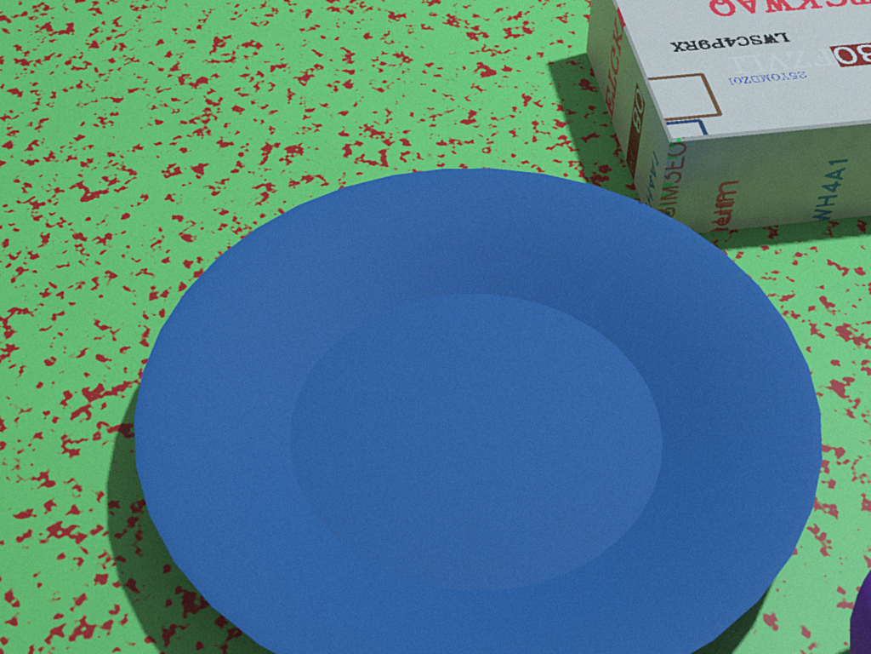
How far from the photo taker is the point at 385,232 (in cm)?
38.7

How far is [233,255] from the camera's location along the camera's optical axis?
0.37 meters

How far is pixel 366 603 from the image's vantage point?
0.31 meters

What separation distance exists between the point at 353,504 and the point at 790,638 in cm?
11.1

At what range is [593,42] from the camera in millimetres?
456

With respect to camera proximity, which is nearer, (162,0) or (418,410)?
(418,410)

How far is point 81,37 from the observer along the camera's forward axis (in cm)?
47.6

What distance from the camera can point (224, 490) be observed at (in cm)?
32.7

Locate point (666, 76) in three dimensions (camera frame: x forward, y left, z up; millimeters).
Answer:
(395, -69, 75)

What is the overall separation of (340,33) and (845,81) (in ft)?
0.59

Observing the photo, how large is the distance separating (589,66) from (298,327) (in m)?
0.16

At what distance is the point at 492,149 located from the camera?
1.421 feet

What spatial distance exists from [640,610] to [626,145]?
17.5 centimetres

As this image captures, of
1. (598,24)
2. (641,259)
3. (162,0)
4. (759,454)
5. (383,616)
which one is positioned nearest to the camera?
(383,616)

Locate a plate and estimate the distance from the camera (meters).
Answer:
(477, 425), 0.351 meters

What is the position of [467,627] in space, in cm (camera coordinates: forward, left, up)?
(30.4, -0.7, -6.9)

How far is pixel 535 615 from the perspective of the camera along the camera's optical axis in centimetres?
30.7

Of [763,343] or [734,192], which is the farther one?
[734,192]
